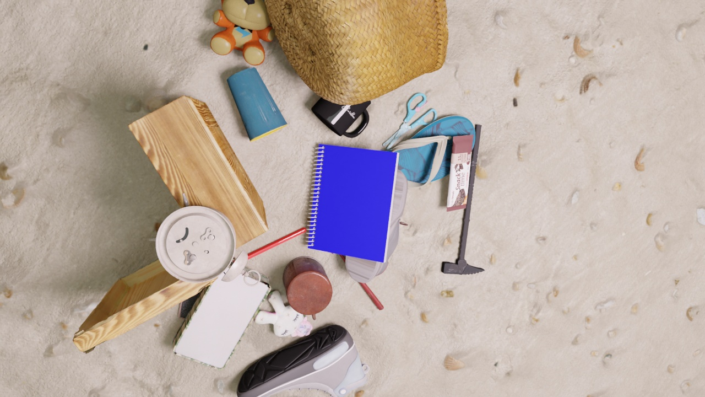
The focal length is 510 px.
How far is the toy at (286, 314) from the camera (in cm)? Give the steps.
Edge pixels: (268, 300), (312, 328)
Actual size across the line of sight ≈ 10.8 cm
Size in the image = √((312 - 268)² + (328 - 300)²) = 52 px
Distance = focal length × actual size / size in the image = 510 × 10.8 / 52 = 105.9 cm
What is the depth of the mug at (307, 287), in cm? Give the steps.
Edge pixels: (312, 258), (312, 318)
Actual size across the line of sight ≈ 12.0 cm
Size in the image = 318 - 258 = 60 px
Distance = focal length × actual size / size in the image = 510 × 12.0 / 60 = 102.0 cm
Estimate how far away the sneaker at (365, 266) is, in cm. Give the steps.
Edge pixels: (407, 180), (348, 273)
Actual size across the line of sight ≈ 22.2 cm
Size in the image = √((407 - 348)² + (273 - 180)²) = 110 px
Distance = focal length × actual size / size in the image = 510 × 22.2 / 110 = 102.9 cm
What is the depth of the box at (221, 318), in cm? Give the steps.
Edge pixels: (249, 269), (194, 360)
Actual size across the line of sight ≈ 21.0 cm
Size in the image = √((249 - 194)² + (360 - 269)²) = 106 px
Distance = focal length × actual size / size in the image = 510 × 21.0 / 106 = 101.0 cm
